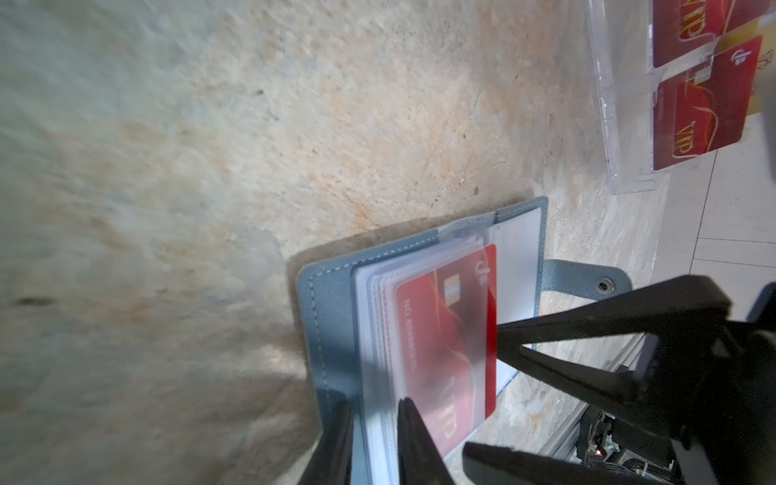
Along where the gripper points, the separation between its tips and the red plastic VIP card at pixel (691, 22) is 6.4 in.
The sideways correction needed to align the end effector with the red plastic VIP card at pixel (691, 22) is 8.4 in right.
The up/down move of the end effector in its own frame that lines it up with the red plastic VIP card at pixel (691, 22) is 5.4 in up.
